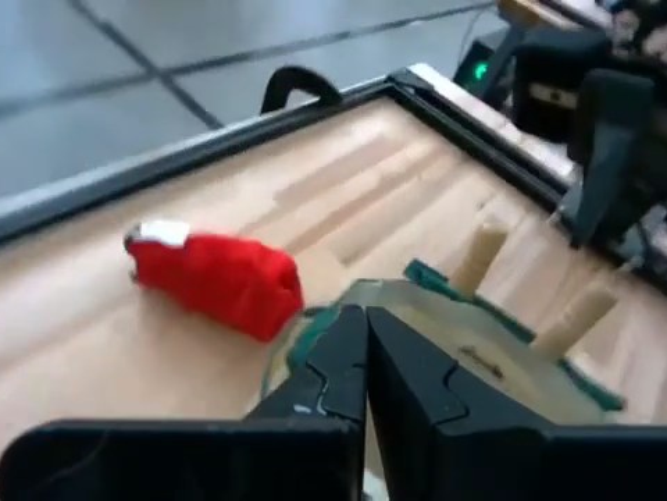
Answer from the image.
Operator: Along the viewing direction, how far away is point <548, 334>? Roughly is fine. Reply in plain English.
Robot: It's about 11 in away.
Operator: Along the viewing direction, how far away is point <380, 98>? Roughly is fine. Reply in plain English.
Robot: It's about 29 in away.
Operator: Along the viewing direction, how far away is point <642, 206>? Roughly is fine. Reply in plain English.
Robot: It's about 23 in away.
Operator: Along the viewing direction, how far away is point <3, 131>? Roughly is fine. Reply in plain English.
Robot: It's about 65 in away.
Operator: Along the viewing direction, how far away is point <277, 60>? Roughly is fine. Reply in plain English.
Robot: It's about 103 in away.
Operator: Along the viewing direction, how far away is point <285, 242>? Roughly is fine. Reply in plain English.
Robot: It's about 18 in away.
